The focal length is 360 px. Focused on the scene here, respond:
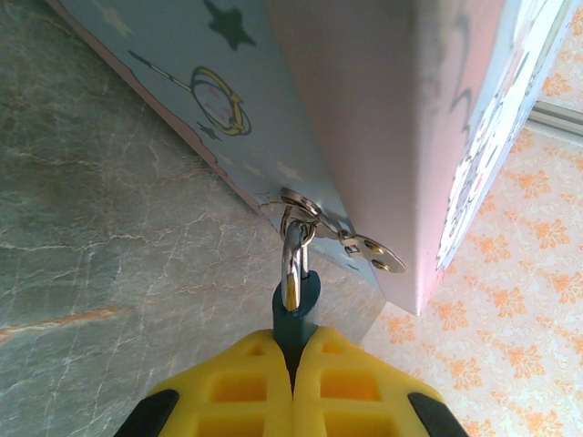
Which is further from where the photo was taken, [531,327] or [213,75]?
[531,327]

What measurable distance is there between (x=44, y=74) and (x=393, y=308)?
67.8 centimetres

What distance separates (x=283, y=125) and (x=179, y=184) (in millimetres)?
75

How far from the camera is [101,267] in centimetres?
12.0

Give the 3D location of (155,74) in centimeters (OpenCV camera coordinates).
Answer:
(-2.8, -3.1, 7.6)

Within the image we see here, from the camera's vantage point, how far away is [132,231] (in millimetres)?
122

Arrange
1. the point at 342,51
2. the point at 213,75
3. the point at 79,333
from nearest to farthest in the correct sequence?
1. the point at 342,51
2. the point at 213,75
3. the point at 79,333

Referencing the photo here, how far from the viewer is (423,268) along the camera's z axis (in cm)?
9.1

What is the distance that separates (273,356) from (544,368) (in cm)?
67.4

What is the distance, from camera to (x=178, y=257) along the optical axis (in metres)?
0.147

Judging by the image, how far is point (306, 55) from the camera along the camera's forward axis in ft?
0.154

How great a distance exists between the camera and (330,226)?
90 millimetres

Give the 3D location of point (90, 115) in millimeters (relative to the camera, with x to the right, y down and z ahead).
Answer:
(-52, -27, 93)

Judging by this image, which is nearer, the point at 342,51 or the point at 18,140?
the point at 342,51

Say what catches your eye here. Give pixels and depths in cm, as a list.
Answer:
- padlock [294,309]: 8.3 cm

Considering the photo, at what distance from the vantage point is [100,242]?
11.5cm

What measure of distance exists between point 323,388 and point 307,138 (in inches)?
1.92

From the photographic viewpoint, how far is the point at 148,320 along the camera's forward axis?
15.1 cm
